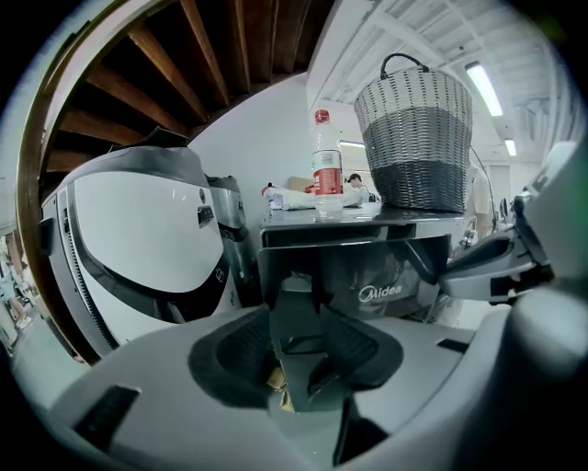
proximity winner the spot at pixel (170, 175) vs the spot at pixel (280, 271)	The spot at pixel (280, 271).
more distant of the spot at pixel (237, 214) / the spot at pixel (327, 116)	The spot at pixel (237, 214).
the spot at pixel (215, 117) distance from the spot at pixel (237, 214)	114.9cm.
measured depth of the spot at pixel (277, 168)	142.9cm.
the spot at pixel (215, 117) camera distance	107.5cm.
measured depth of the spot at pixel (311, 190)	97.2cm.
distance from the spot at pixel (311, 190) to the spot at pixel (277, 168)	69.3cm.
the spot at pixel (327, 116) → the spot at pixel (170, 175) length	39.3cm.
